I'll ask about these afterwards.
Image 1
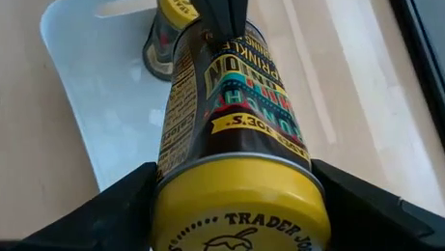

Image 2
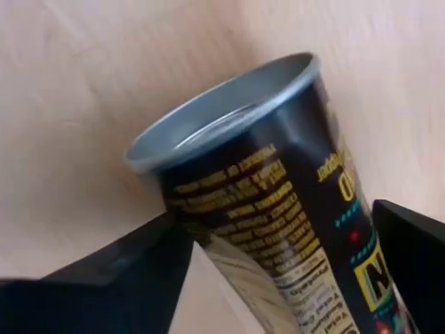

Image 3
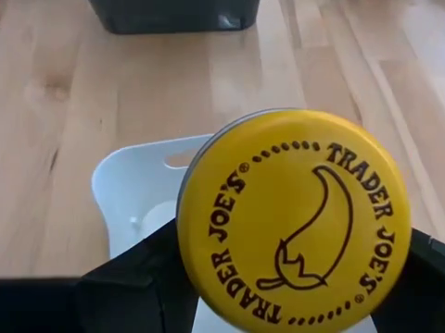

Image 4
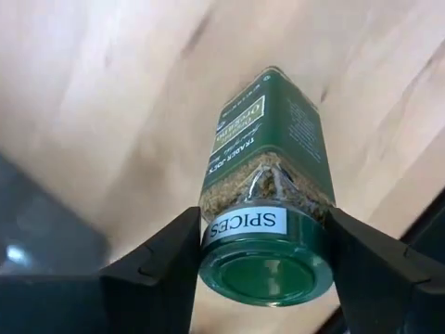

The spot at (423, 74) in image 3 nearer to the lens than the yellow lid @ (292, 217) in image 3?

no

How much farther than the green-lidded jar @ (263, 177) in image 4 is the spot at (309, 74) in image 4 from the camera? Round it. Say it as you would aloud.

nine centimetres

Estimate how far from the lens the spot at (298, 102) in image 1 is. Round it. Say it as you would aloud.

thirty-four centimetres

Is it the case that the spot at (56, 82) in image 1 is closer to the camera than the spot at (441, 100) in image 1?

yes

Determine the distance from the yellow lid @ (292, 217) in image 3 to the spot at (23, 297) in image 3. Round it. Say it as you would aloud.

five centimetres

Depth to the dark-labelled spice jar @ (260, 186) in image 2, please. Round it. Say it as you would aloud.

seven centimetres

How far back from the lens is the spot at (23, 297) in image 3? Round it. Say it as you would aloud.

four centimetres

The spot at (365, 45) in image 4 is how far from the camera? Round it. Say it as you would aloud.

nineteen centimetres

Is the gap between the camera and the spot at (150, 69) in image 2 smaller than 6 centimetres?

no

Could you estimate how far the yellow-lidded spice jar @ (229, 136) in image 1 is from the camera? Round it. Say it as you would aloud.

eight centimetres

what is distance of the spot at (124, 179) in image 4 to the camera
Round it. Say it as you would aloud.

twenty centimetres

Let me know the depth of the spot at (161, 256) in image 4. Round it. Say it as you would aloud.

seven centimetres

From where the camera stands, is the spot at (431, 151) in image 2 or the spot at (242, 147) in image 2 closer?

the spot at (242, 147) in image 2

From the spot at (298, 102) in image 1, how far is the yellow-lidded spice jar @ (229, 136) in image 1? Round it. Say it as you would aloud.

twenty-eight centimetres

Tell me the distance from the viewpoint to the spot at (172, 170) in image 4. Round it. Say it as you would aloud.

twenty centimetres

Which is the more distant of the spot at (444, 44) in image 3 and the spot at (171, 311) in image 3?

the spot at (444, 44) in image 3

